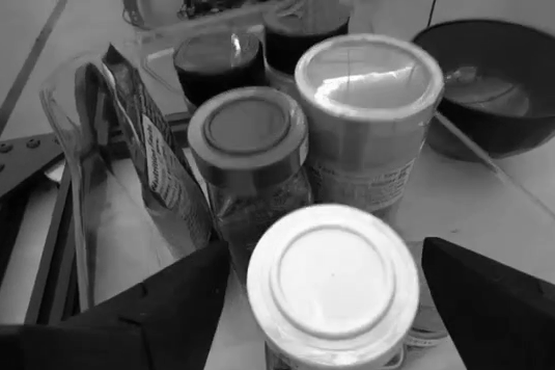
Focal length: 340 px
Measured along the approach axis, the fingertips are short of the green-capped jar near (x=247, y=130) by 22 mm.
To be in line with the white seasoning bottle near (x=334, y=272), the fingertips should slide 1 mm right.
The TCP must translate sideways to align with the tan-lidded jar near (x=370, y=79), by 20 mm right.
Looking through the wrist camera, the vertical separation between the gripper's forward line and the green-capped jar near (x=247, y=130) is 35 mm up.
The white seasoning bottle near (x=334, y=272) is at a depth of 87 mm.
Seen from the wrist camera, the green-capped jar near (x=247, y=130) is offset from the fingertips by 26 mm left.
